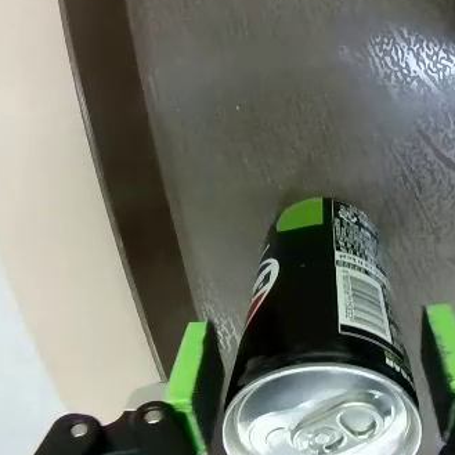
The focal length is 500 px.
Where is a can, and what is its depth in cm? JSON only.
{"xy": [322, 421], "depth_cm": 11.0}
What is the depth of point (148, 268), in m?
0.218
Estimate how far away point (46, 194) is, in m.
0.232
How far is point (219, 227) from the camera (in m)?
0.228
